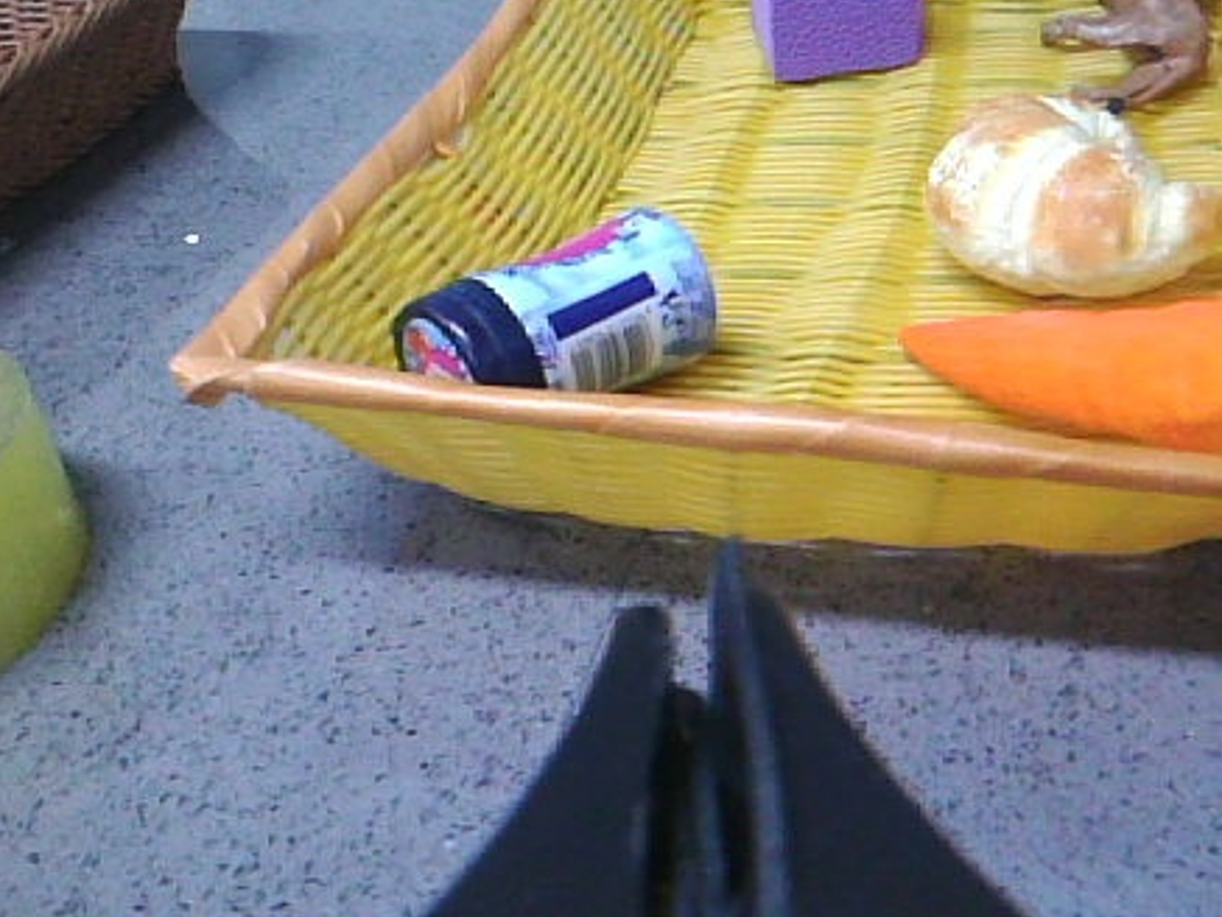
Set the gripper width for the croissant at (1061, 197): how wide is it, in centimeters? roughly 7.6 centimeters
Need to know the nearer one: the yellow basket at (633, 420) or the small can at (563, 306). the yellow basket
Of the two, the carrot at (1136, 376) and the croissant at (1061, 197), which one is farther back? the croissant
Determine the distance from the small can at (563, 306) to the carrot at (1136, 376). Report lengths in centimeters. roughly 14.4 centimeters
